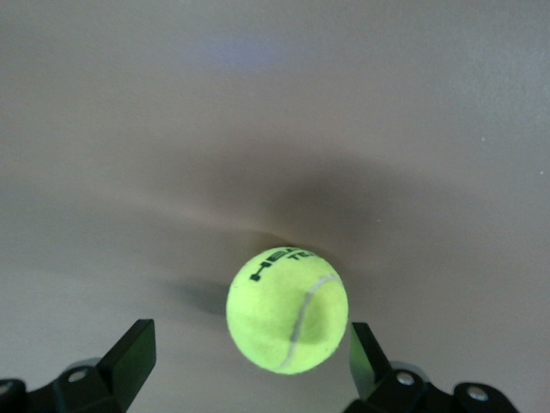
[INFO] tool tip to the tennis ball: 2.6 centimeters
